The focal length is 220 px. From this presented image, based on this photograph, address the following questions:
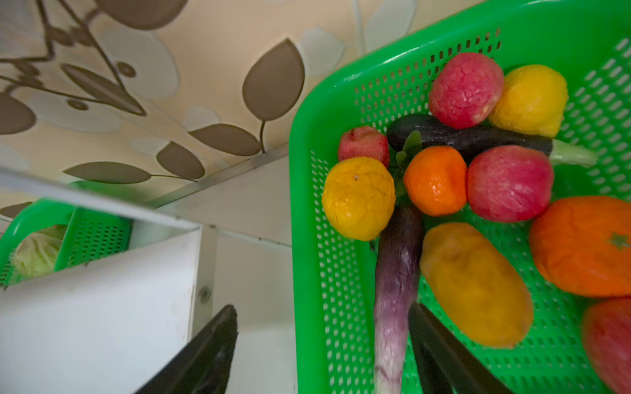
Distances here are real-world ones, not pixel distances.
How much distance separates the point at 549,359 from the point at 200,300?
25.1cm

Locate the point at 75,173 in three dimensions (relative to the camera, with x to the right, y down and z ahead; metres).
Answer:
(-0.404, -0.026, 0.358)

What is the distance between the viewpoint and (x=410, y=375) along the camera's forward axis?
195 millimetres

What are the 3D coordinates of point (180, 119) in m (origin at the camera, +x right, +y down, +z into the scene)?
(-0.194, -0.092, 0.300)

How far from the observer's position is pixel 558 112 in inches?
7.03

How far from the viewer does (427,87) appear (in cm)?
22.2

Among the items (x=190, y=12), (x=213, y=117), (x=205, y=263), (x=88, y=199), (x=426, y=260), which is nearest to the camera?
(x=88, y=199)

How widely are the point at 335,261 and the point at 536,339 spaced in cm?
16.6

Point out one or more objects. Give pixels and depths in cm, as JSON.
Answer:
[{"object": "long purple vegetable", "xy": [395, 272], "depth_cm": 19.3}, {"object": "yellow-orange toy fruits", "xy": [359, 198], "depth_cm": 17.5}, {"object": "green basket", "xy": [307, 205], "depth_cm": 18.9}]

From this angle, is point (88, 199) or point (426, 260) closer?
point (88, 199)

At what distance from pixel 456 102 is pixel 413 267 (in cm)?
13.6

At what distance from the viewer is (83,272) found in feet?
0.535

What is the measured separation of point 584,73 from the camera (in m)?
0.173

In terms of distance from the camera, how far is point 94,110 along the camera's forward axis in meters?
0.269

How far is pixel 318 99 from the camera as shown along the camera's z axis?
0.733 feet

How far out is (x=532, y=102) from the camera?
178 mm

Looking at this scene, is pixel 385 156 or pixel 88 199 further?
pixel 385 156

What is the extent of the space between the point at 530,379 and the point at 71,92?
0.504m
